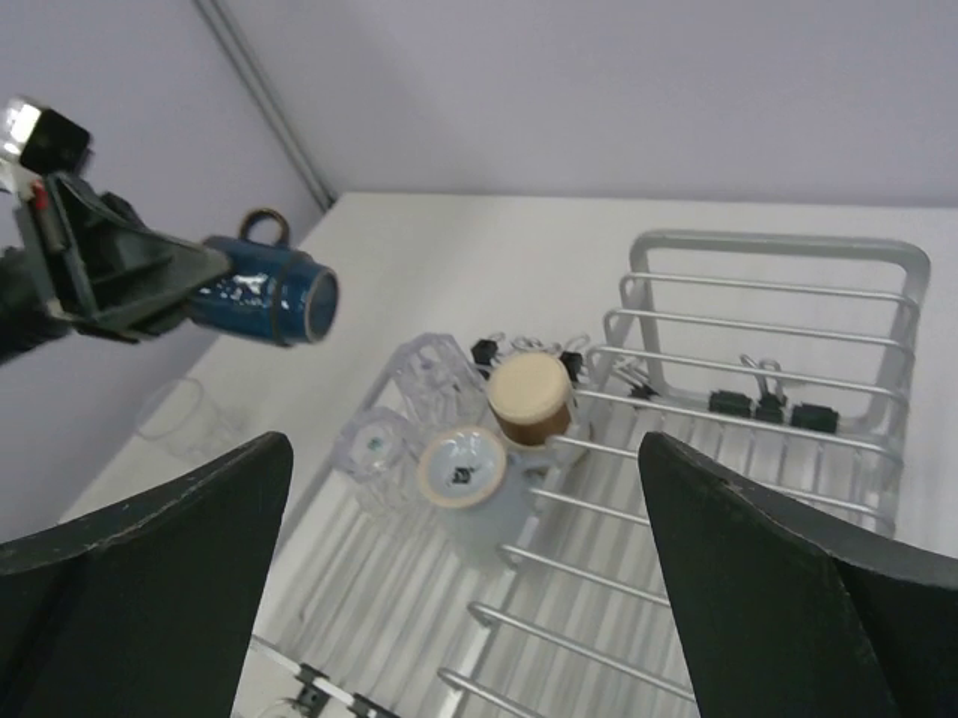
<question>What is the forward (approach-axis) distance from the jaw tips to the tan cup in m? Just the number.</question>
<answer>0.194</answer>
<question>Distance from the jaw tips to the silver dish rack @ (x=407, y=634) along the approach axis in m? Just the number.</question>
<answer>0.060</answer>
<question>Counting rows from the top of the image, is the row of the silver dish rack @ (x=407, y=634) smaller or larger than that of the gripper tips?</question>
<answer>Larger</answer>
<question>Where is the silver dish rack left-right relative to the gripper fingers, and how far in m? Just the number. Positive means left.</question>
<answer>0.055</answer>
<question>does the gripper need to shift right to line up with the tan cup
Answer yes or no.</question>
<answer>Yes</answer>
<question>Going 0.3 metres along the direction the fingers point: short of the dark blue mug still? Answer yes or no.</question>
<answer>No</answer>
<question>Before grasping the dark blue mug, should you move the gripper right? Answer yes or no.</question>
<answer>No</answer>
